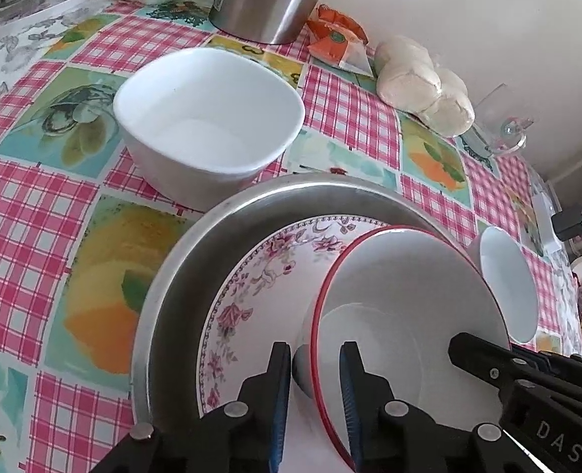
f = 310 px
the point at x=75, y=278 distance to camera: 149 mm.
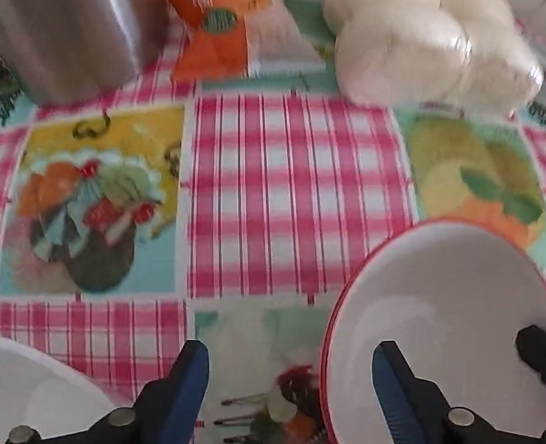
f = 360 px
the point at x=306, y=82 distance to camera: 222 mm.
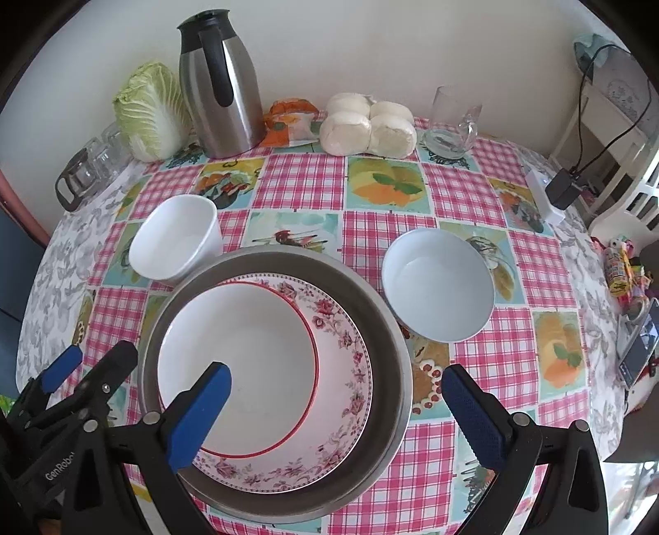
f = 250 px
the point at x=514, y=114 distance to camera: 379 mm.
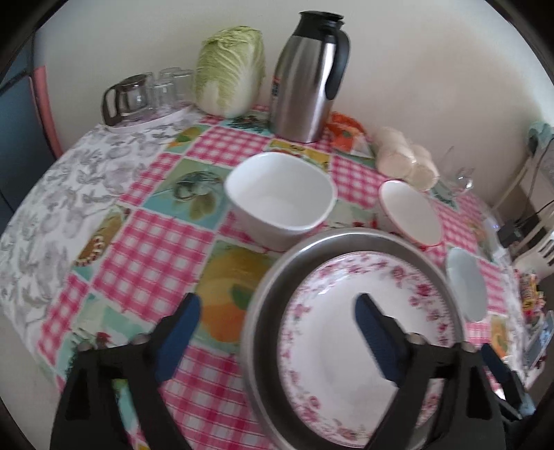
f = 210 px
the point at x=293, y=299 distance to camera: 157 mm.
